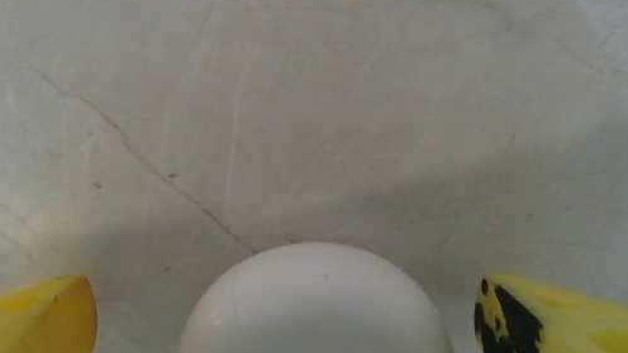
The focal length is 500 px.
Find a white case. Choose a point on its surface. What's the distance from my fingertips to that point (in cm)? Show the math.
Where the fingertips would meet: pixel (284, 301), depth ≈ 9.3 cm
White case: pixel (314, 328), depth ≈ 7.6 cm
Ahead = object depth − fingertip depth = 7.6 − 9.3 = -1.7 cm
Right of the fingertips ≈ 0.4 cm
Down from the fingertips ≈ -0.2 cm
Straight-line distance = √(ahead² + right² + down²) = √((-1.7)² + 0.4² + (-0.2)²) = 1.8 cm
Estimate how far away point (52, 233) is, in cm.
9.4
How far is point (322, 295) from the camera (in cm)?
7.7
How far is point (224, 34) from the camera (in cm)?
8.3
